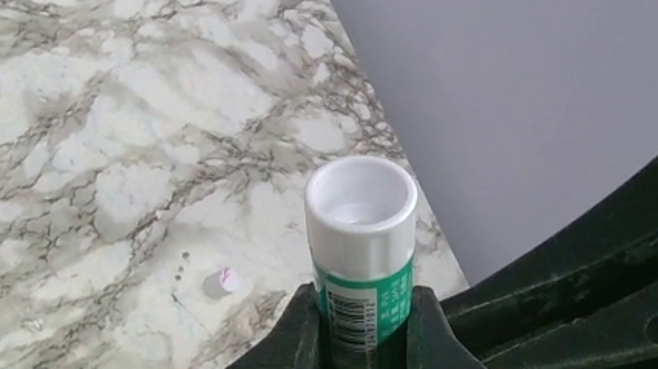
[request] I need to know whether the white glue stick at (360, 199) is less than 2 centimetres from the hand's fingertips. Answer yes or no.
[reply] No
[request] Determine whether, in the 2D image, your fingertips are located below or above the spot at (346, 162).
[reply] Below
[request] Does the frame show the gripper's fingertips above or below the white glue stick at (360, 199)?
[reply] Below
